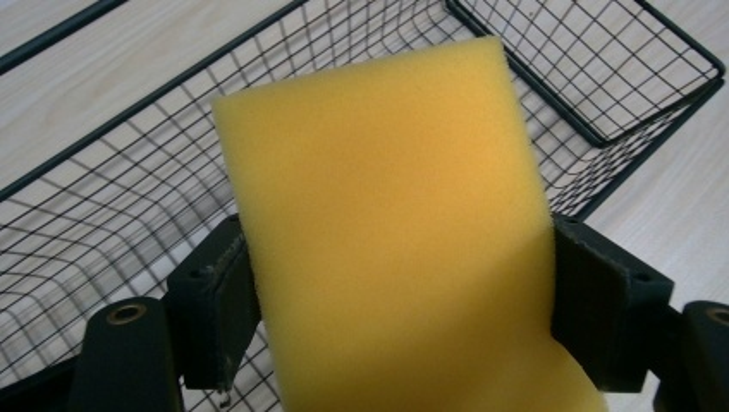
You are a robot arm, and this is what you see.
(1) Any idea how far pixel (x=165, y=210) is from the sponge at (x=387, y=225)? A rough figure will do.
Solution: 18 cm
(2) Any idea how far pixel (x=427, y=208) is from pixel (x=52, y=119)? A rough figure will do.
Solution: 26 cm
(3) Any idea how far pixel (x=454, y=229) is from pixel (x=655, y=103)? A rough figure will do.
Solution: 25 cm
